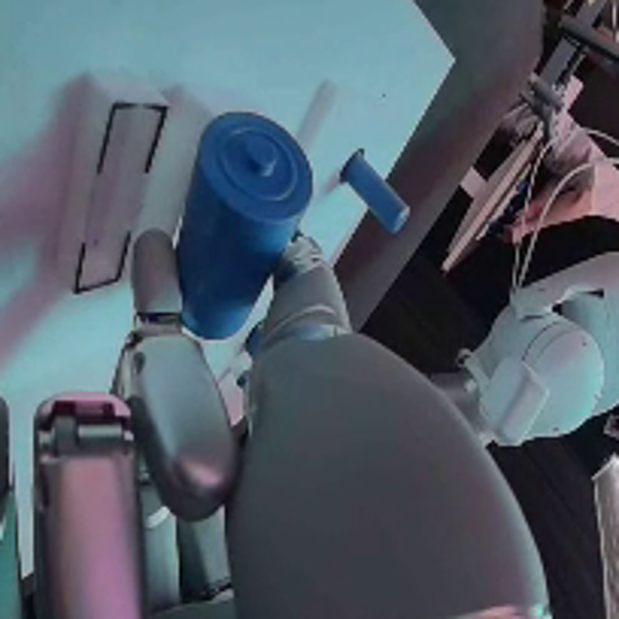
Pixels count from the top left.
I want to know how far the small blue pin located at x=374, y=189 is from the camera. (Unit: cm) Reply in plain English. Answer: Looking through the camera, the small blue pin located at x=374, y=189 is about 23.3 centimeters away.
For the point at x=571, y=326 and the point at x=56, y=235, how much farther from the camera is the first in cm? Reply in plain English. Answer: With the point at x=56, y=235 set to zero depth, the point at x=571, y=326 sits at 21.3 centimeters.
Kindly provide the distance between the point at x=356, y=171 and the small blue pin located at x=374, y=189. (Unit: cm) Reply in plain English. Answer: The small blue pin located at x=374, y=189 lies at a distance from the point at x=356, y=171 of about 1.4 centimeters.
